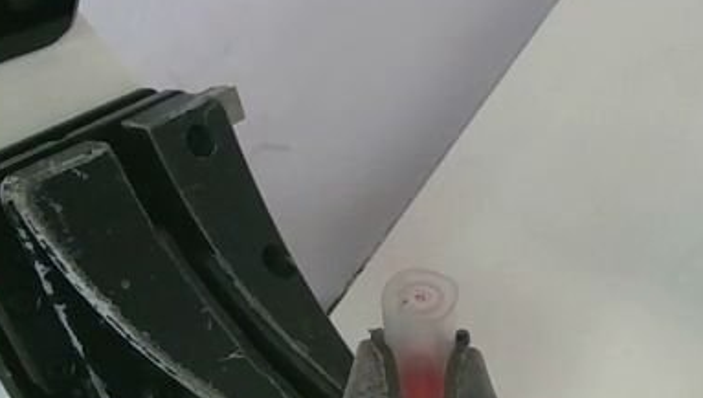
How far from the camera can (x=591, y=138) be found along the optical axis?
641mm

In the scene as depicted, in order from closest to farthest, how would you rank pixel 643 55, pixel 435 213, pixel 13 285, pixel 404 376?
pixel 404 376 → pixel 13 285 → pixel 643 55 → pixel 435 213

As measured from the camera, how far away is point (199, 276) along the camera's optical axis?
7.13 inches

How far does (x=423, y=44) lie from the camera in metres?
0.80

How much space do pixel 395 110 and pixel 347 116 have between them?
0.05 metres

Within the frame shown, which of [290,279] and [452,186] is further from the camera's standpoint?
[452,186]

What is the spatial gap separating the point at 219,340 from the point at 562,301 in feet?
1.45

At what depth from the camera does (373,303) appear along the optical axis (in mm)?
717

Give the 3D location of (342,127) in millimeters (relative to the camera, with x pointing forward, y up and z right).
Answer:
(778, 67, -6)

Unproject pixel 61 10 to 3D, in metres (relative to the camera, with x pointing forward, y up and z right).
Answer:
(0.177, 0.039, -0.060)

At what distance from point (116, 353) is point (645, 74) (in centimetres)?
56.3

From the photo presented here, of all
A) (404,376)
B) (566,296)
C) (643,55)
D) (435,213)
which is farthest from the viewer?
(435,213)

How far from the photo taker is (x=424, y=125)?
2.692 feet

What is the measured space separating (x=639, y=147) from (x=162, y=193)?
500 millimetres

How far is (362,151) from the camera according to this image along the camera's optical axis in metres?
0.80

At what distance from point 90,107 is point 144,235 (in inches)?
1.42

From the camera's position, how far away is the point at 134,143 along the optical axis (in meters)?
0.18

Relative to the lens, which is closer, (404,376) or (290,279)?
(404,376)

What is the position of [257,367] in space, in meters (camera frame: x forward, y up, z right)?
(0.171, -0.037, -0.020)

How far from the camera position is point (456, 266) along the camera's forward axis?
670 mm

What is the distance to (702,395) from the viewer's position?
45.6 centimetres

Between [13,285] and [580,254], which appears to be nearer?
[13,285]

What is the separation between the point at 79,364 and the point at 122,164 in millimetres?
46
